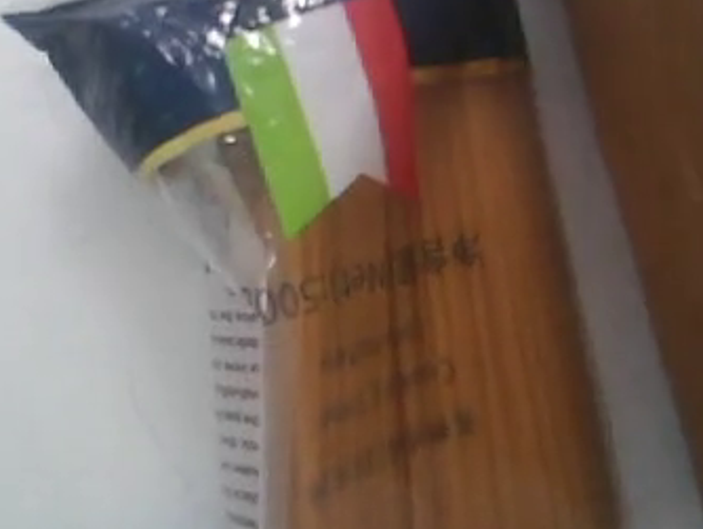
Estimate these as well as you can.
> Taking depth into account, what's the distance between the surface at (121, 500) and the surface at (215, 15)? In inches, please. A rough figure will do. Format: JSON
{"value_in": 4}
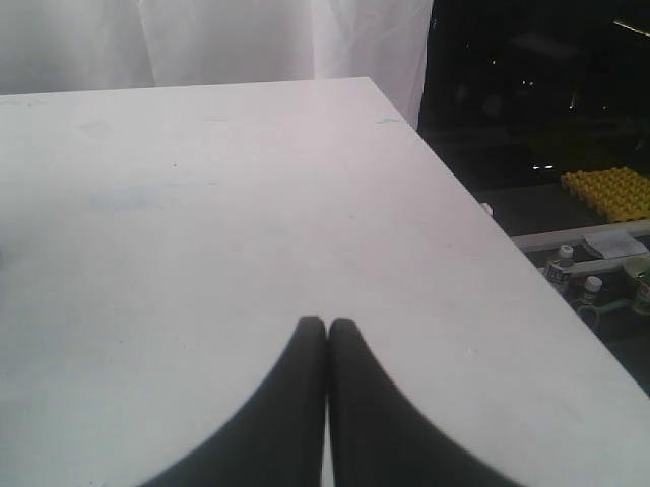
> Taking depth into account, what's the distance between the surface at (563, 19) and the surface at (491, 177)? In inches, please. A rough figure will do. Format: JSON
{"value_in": 36}
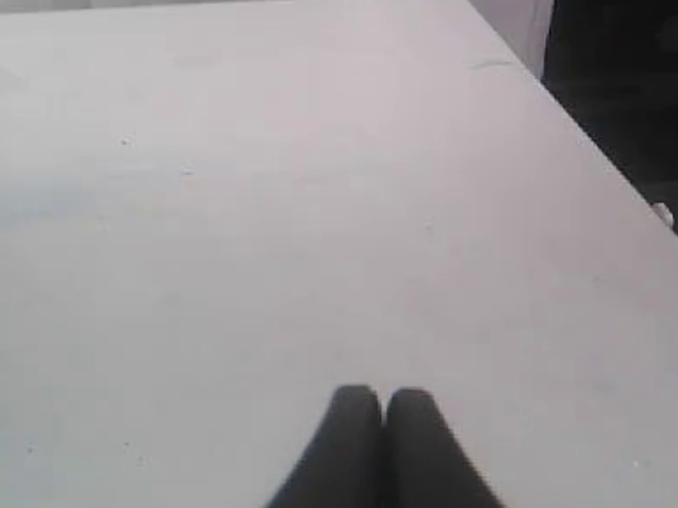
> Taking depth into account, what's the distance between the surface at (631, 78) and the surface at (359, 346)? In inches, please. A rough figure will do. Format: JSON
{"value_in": 73}
